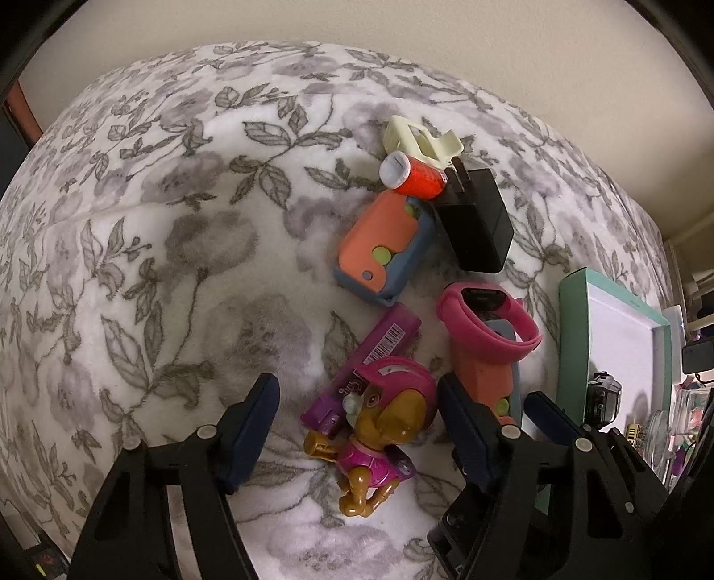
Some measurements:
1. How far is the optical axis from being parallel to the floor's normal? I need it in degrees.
20
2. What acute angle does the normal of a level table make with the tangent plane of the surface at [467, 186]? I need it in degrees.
51
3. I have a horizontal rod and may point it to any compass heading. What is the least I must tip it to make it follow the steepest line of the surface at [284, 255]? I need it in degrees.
0
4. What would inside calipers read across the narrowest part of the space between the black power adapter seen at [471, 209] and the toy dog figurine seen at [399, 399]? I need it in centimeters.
7
